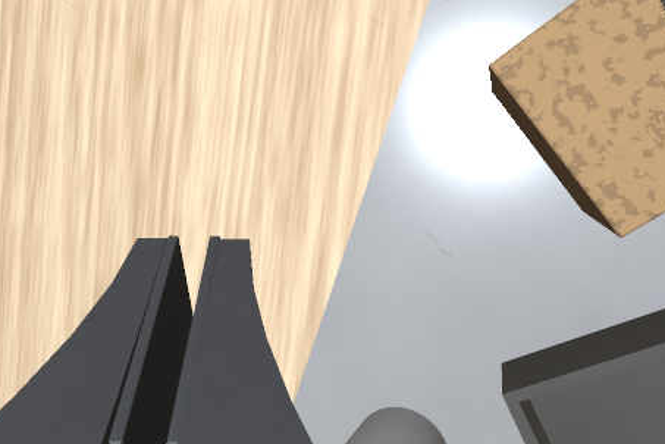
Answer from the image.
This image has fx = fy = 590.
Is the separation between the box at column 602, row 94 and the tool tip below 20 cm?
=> Yes.
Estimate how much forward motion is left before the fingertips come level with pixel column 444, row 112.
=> 17.8 cm.
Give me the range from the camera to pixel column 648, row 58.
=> 16.9 cm.
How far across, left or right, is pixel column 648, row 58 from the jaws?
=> 11.3 cm right.
